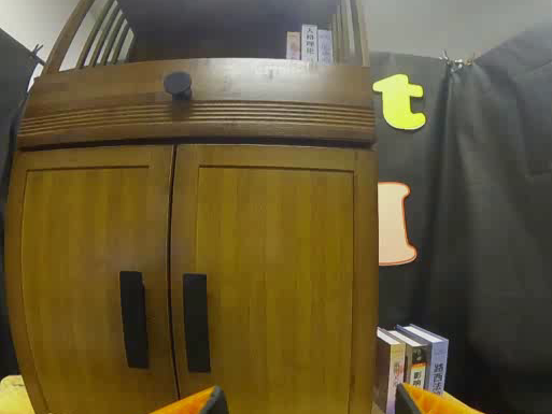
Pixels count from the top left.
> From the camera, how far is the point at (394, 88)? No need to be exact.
136 centimeters
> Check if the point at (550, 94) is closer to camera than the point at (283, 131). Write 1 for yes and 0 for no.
0
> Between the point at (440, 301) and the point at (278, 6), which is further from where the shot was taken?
the point at (440, 301)
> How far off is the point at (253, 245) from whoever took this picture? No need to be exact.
45 centimeters
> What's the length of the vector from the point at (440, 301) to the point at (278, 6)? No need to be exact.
110 centimeters
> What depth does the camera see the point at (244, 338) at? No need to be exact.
44 centimeters
